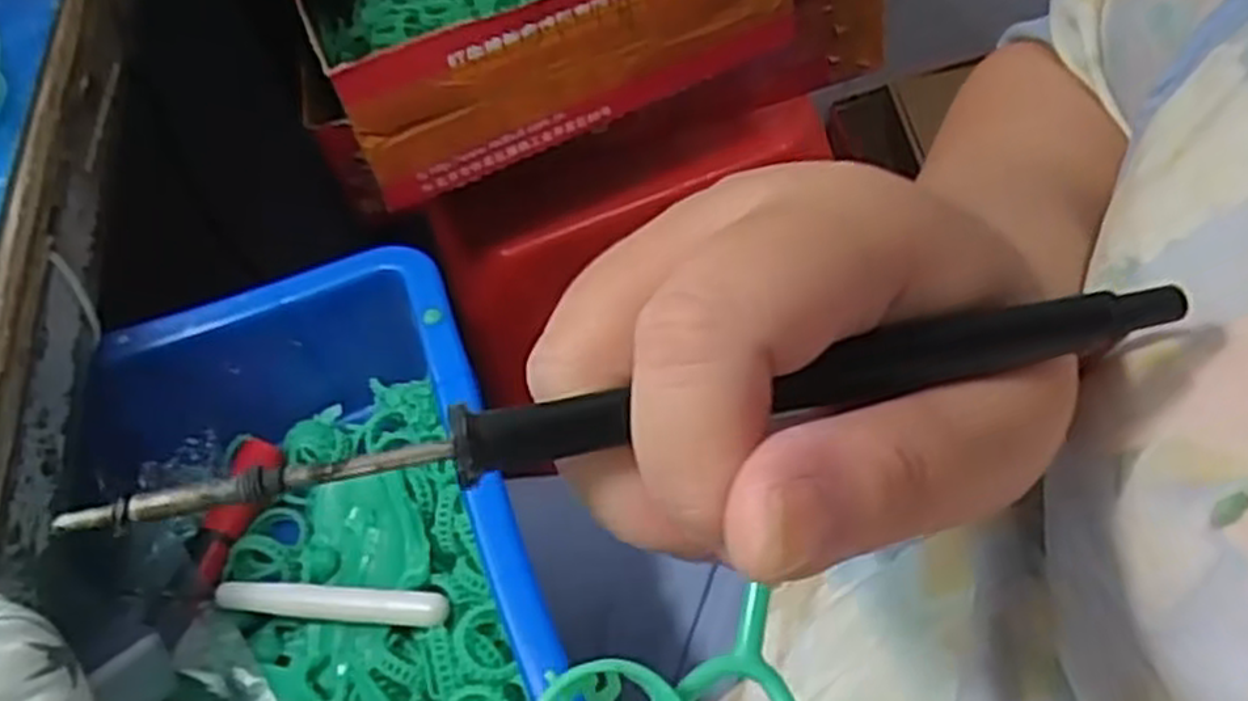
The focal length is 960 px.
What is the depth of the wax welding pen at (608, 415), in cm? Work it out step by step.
Opposite edges: (50, 522), (1186, 308)
Real size across the line of sight: about 16.6 cm
Size in the image = sqrt((1186 - 50)^2 + (522 - 308)^2) = 1156 px
Distance = focal length * real size / size in the image = 960 * 16.6 / 1156 = 13.8 cm
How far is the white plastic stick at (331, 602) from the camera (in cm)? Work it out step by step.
Opposite edges: (214, 596), (450, 611)
Real size across the line of sight: about 7.9 cm
Size in the image = sqrt((450 - 214)^2 + (611 - 596)^2) = 236 px
Distance = focal length * real size / size in the image = 960 * 7.9 / 236 = 32.1 cm
